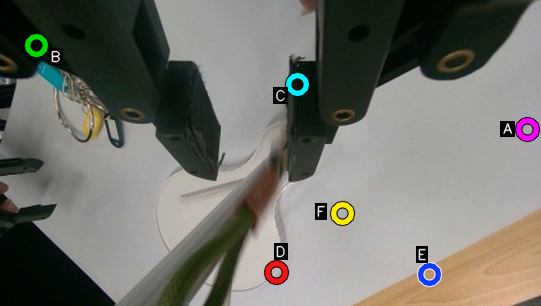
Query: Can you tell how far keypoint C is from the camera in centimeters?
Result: Looks like 8.2 cm.
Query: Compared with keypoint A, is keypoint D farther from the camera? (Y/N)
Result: Y
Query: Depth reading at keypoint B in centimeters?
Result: 6.2 cm or so.
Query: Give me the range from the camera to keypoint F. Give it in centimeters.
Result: The camera is 27.4 cm from keypoint F.
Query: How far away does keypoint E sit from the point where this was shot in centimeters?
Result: I'd estimate 28.5 cm.
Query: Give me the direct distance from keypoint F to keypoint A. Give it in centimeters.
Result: approx 15.8 cm
